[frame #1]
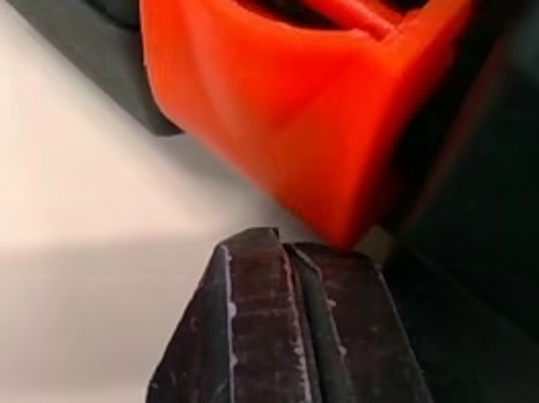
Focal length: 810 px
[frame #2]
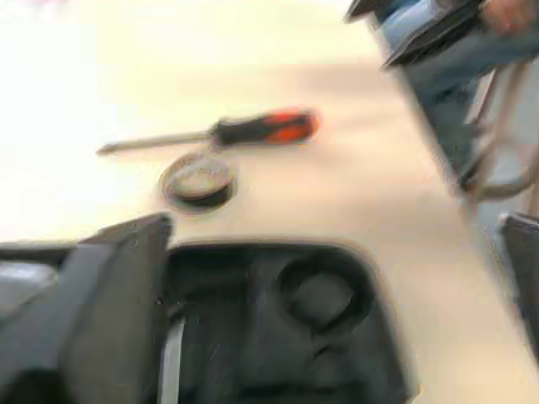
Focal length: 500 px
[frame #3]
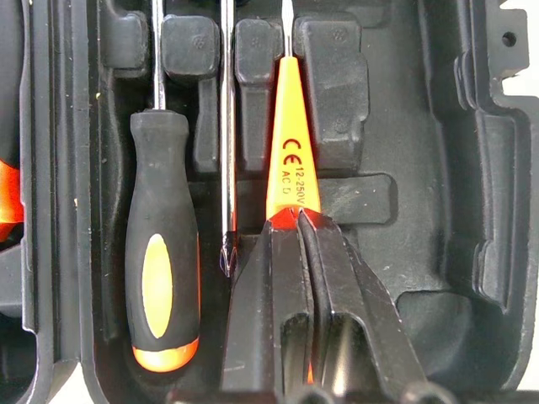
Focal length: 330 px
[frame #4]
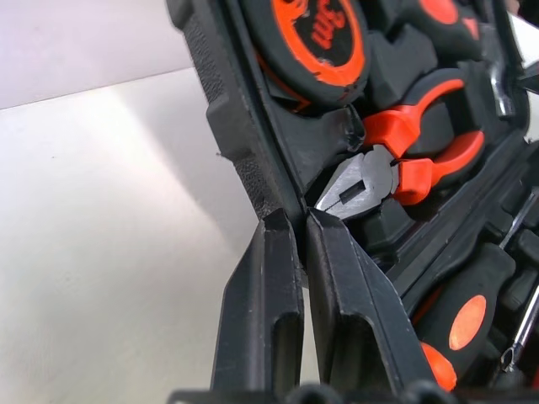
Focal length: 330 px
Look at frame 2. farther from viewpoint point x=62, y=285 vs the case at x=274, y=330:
the case at x=274, y=330
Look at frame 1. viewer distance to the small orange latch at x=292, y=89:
7.1 centimetres
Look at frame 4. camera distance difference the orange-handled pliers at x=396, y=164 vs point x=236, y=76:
4.3 centimetres
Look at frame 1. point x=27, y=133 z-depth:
11.6 centimetres
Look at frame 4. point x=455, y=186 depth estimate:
15.2 centimetres
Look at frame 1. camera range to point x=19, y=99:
11.9 centimetres
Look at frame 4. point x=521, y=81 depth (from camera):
18.4 centimetres
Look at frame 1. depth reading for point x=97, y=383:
9.8 centimetres
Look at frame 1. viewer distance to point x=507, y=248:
6.7 centimetres
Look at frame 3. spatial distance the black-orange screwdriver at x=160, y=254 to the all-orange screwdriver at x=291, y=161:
4.8 centimetres
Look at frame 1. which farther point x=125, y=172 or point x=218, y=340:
point x=125, y=172
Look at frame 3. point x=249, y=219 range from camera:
11.9 centimetres
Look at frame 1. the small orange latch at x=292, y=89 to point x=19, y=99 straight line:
6.2 centimetres
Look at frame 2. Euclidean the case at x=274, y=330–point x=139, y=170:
18.3 centimetres
